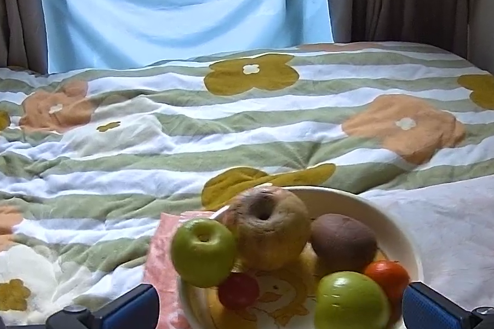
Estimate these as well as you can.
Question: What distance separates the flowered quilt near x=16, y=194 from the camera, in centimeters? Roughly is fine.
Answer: Approximately 78 centimeters

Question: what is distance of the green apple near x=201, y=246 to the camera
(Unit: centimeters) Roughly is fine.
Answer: Approximately 29 centimeters

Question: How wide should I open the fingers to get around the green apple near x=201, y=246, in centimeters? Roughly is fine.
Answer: Approximately 5 centimeters

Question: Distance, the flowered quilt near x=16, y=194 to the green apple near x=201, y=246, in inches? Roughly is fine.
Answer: Approximately 29 inches

